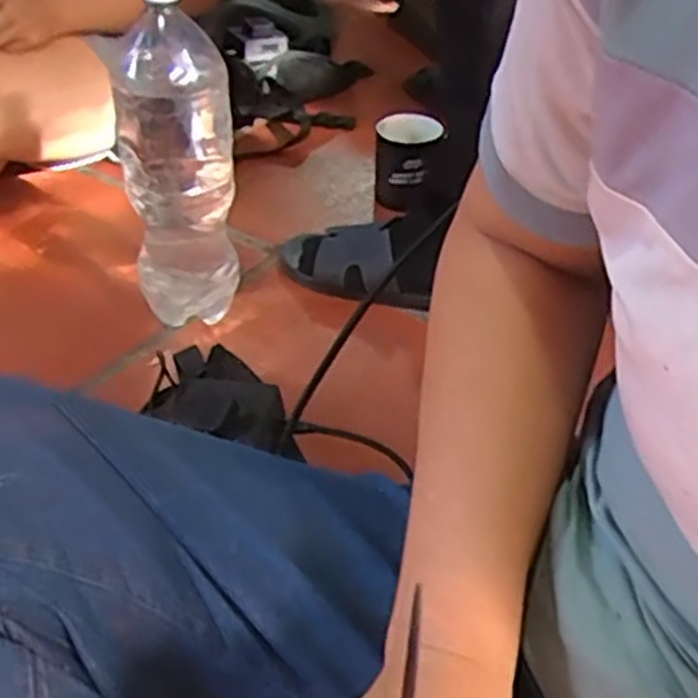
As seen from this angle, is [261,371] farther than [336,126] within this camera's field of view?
No

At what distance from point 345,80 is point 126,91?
0.66m

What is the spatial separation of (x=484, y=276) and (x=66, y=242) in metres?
0.72

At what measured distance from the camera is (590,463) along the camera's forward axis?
33.0cm

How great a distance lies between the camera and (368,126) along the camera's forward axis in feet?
4.00

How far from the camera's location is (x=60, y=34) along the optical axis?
0.94 meters

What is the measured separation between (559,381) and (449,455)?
58 mm

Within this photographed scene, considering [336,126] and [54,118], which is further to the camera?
[336,126]

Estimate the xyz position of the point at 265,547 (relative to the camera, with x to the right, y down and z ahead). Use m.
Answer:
(-0.038, 0.090, 0.368)

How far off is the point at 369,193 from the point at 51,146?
39.9 cm

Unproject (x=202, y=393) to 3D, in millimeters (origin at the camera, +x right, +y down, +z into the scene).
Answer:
(-112, 34, 619)

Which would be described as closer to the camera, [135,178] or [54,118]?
[135,178]

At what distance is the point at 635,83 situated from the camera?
8.53 inches

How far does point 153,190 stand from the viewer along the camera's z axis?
0.74m

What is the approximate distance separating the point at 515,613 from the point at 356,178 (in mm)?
838

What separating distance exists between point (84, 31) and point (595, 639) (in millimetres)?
933

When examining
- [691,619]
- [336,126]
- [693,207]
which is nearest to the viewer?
[693,207]

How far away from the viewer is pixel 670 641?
274 mm

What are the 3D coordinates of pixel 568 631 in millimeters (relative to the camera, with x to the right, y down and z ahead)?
(80, 103, 296)

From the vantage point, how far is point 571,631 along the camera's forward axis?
295 mm

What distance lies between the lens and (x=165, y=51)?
0.71 meters

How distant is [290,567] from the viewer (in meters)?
0.36

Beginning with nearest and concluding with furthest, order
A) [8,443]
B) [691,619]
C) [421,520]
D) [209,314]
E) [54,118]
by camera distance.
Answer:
1. [691,619]
2. [421,520]
3. [8,443]
4. [209,314]
5. [54,118]
